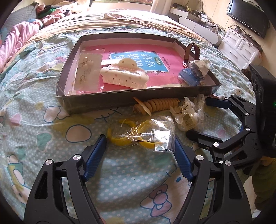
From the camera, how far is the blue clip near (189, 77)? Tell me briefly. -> Approximately 7 in.
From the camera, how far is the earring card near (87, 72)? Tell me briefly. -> Approximately 6 in.
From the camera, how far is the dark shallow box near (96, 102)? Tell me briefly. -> Approximately 5 in.
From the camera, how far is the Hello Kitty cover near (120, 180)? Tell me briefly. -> Approximately 4 in.
